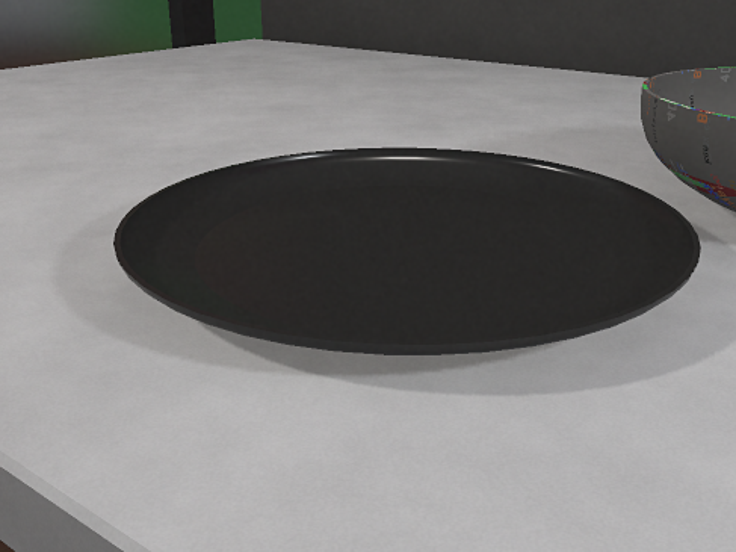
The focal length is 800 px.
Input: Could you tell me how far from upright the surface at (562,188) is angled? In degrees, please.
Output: 68 deg
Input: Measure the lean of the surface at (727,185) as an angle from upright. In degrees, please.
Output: 38 deg
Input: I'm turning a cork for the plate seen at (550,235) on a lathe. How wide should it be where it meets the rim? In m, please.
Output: 0.207 m
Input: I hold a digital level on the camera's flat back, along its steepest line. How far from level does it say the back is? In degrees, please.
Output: 67 deg
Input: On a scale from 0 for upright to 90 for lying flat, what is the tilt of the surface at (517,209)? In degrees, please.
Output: 90 deg
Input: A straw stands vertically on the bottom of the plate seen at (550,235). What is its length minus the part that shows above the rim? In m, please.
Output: 0.012 m
